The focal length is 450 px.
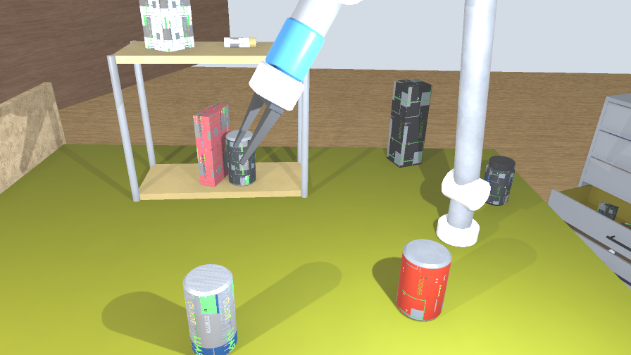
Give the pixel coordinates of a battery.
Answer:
(240, 42)

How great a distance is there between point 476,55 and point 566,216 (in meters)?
1.661

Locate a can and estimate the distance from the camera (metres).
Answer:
(234, 156), 1.034 metres

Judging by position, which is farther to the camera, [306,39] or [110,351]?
[110,351]

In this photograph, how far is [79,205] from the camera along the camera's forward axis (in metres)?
1.008

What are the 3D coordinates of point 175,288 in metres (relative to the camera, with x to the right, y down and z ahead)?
(-0.240, 0.190, 0.766)

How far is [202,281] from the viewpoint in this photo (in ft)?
1.964

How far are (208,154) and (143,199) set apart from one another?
183 millimetres

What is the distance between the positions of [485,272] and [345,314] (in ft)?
0.945

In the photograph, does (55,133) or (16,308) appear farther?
(55,133)

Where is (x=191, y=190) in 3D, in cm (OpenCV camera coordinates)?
(-28.9, 3.0, 104.8)

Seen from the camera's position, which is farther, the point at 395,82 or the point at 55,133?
the point at 55,133

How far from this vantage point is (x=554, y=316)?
725mm

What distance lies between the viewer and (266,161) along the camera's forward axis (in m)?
1.241

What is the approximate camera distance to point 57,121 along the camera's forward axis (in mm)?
1286

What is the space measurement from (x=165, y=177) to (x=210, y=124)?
8.26 inches

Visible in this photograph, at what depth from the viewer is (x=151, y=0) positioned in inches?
35.45

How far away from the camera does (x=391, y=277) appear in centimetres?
80.5

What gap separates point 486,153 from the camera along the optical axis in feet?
4.339

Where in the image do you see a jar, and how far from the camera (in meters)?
(499, 179), 1.010 meters
